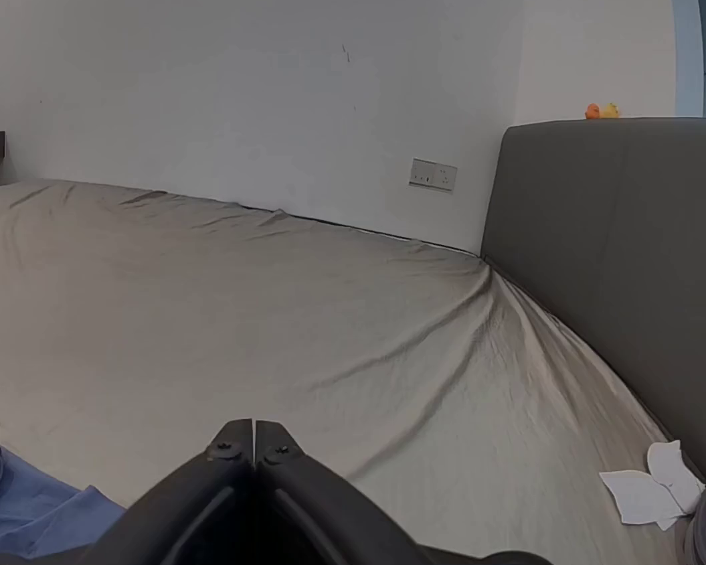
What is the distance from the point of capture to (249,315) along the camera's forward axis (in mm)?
607

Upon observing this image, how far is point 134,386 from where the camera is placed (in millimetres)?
373

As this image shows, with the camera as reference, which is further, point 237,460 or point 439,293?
point 439,293

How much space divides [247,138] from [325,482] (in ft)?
4.734

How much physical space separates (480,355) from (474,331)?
0.313 feet

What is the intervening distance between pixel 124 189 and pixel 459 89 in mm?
1400

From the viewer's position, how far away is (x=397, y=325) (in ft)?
2.279

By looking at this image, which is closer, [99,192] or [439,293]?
[439,293]

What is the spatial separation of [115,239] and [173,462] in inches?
27.66

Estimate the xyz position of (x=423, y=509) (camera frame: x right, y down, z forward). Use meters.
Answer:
(0.077, 0.212, 0.322)

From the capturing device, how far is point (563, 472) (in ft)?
1.299

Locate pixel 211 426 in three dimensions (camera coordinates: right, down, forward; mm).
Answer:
(-140, 152, 358)

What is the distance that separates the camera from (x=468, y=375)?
574mm

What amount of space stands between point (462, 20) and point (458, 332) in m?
1.211

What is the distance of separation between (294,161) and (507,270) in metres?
0.852

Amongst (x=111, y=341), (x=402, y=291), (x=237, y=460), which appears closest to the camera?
(x=237, y=460)

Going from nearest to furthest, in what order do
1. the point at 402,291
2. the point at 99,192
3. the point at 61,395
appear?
the point at 61,395
the point at 402,291
the point at 99,192

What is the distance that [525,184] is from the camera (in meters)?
1.148

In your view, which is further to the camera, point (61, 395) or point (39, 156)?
point (39, 156)

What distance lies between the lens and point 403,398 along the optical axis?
0.488 meters

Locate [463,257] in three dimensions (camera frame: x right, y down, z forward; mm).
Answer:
(408, -87, 1376)

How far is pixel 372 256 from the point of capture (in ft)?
3.648

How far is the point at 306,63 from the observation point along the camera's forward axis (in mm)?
1253
